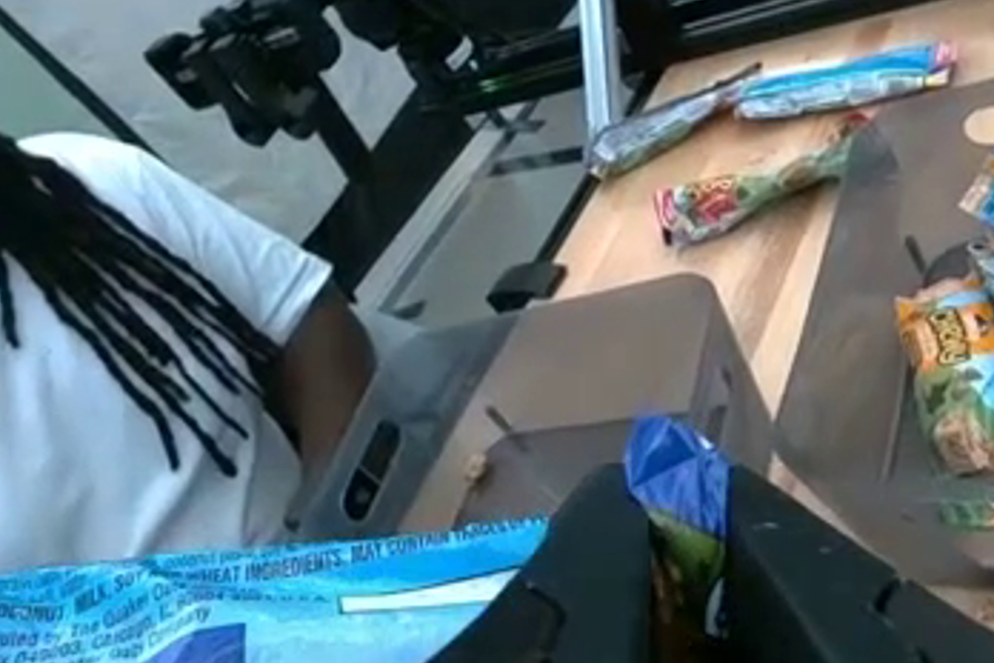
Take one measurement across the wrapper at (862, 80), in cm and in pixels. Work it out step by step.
True span ≈ 13.2 cm
Edge pixels: (737, 108), (954, 60)
Span in the image = √((954 − 737)² + (108 − 60)²) = 222 px
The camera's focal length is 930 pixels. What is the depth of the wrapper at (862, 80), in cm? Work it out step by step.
Depth = focal length × true span / span in the image = 930 × 13.2 / 222 = 55.3 cm
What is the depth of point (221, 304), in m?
0.64
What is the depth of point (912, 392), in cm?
38.1
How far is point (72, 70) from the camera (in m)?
1.76
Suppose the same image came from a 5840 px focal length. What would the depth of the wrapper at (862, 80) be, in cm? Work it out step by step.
Depth = focal length × true span / span in the image = 5840 × 13.2 / 222 = 347.2 cm
